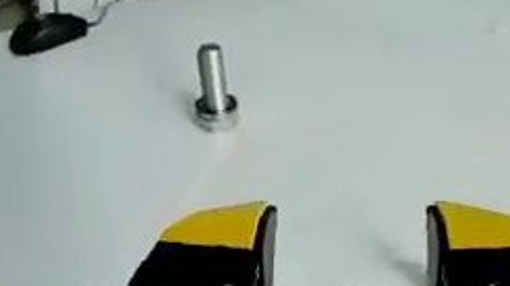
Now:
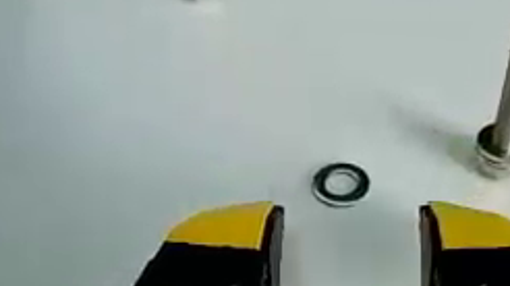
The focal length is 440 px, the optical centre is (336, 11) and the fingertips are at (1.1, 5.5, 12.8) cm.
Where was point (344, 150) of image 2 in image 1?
[344, 277]
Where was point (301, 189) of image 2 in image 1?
out of view
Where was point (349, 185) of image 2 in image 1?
out of view
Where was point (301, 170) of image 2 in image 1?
out of view
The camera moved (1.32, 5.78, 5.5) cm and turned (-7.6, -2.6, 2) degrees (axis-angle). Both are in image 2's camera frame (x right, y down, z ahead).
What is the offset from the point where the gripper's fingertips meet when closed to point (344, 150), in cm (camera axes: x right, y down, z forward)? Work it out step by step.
Match in image 1: (344, 277)
Lens distortion: too large to triangulate
Depth ≈ 15.0 cm
Right of the camera ≈ 0.3 cm
Down from the camera ≈ 4.9 cm
From the fingertips = (right, down, depth) - fingertips = (0.3, 4.9, 15.0) - (1.1, 5.5, 12.8) = (-0.8, -0.6, 2.2) cm
Is that point where the fingertips would close? no
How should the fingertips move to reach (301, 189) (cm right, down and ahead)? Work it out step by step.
Match in image 1: out of view, so can't triangulate
Depth ≈ 13.5 cm
Right of the camera ≈ -1.2 cm
Down from the camera ≈ 5.8 cm
From the fingertips = (right, down, depth) - fingertips = (-1.2, 5.8, 13.5) - (1.1, 5.5, 12.8) = (-2.3, 0.3, 0.7) cm
Is that point where the fingertips would close? maybe
